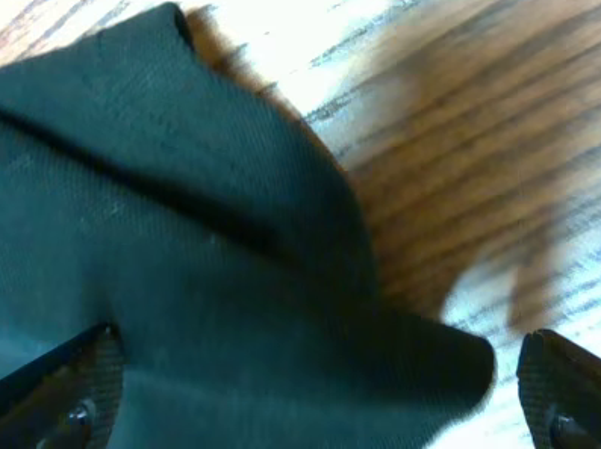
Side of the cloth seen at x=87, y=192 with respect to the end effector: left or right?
Left.
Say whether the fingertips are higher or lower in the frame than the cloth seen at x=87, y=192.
Lower.
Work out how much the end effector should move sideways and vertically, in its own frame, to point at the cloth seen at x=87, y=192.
47 mm left and 26 mm up.
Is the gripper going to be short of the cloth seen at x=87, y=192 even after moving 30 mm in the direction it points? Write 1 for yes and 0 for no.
0
